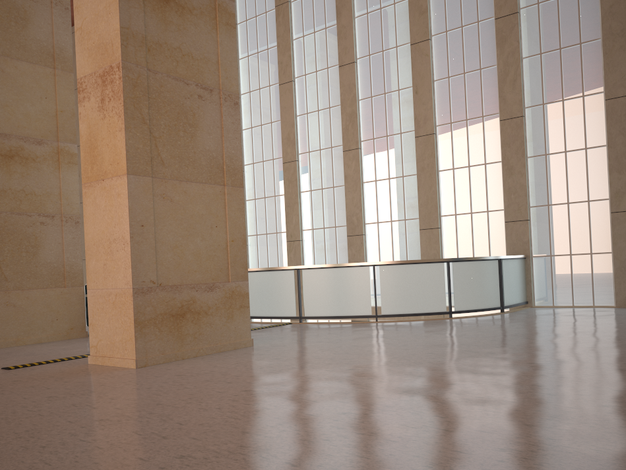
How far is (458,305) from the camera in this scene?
17097mm

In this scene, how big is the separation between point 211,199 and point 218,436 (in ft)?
23.6

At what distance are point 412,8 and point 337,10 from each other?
11.6 ft

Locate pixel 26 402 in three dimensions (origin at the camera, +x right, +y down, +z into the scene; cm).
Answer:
(-392, 229, 788)

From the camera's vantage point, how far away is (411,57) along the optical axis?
885 inches

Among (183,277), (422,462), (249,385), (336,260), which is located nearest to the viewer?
(422,462)

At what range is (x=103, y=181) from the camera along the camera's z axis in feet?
36.4

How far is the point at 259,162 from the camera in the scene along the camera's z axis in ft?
89.6

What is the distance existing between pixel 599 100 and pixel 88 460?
726 inches

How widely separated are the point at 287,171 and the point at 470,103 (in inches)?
338

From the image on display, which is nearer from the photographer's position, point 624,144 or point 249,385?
point 249,385

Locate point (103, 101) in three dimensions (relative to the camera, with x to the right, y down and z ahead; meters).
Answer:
(-3.94, -2.50, 11.13)

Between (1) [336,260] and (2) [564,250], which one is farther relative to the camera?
(1) [336,260]

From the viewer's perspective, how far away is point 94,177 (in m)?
11.3

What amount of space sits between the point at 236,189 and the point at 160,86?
2.64m

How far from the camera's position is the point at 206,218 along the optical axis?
12.2 metres

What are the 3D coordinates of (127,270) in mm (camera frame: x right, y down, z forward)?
(-3380, 658, 10637)

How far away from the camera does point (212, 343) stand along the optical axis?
11.9m

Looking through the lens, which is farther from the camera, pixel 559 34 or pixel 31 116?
pixel 559 34

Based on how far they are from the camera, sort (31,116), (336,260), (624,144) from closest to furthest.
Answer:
1. (31,116)
2. (624,144)
3. (336,260)

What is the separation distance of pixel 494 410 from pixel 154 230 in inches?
283

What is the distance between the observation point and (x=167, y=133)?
11540 millimetres

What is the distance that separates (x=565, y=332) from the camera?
12.6 meters
